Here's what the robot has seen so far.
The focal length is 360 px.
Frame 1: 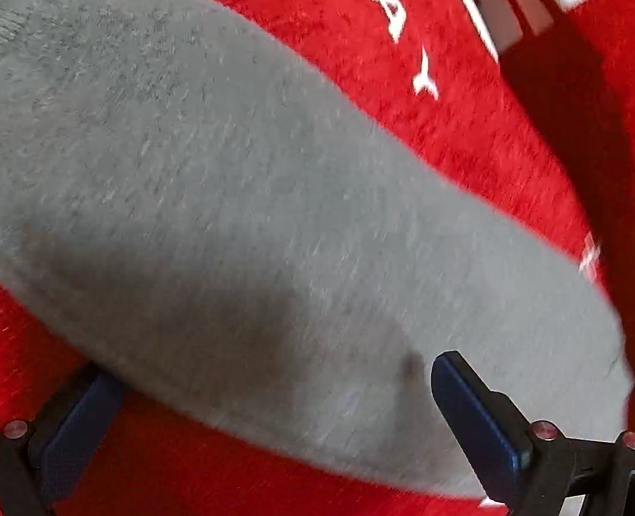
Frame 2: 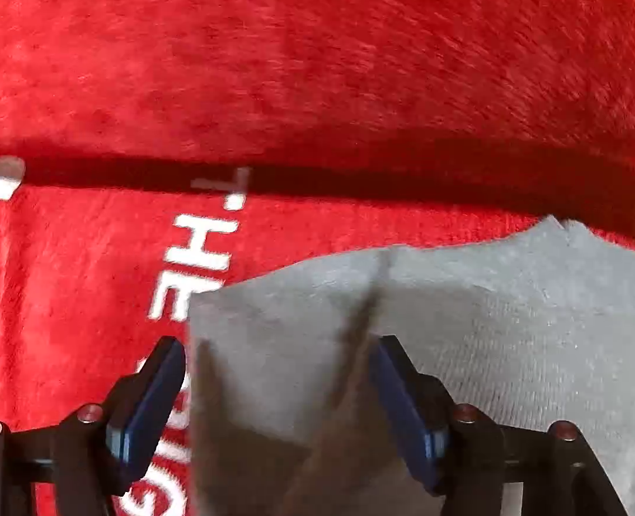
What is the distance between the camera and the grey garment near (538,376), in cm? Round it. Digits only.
13
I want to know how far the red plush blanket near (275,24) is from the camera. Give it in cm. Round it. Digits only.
9
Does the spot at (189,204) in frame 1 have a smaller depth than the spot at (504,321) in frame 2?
yes
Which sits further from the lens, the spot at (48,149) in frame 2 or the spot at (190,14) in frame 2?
spot at (48,149) in frame 2
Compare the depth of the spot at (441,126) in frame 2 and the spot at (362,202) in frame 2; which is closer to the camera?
spot at (441,126) in frame 2
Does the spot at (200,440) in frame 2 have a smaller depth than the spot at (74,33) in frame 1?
no
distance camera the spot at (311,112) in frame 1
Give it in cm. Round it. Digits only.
11
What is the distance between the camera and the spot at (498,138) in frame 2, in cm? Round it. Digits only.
11
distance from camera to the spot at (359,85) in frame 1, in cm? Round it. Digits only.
13
